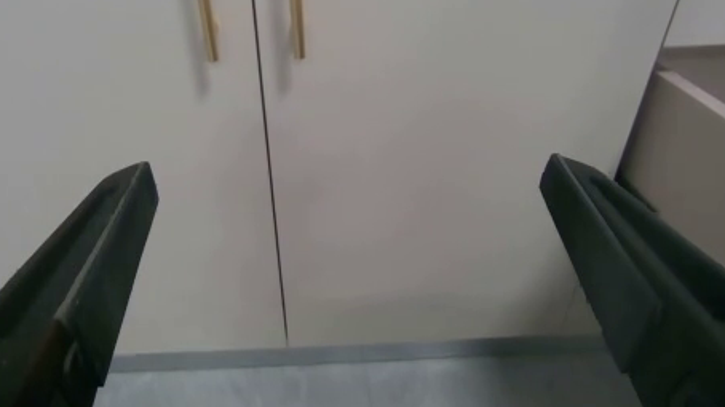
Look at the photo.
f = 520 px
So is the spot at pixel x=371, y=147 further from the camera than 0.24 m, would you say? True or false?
True.

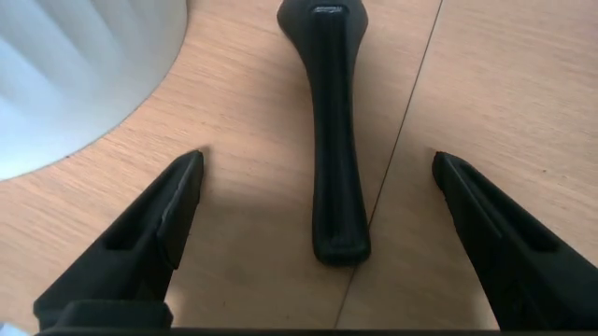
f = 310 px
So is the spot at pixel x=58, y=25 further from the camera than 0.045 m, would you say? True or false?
True.

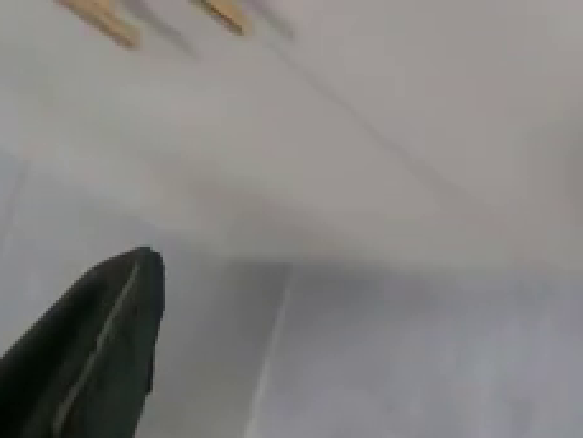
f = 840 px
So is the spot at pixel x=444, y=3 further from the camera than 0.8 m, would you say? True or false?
False.

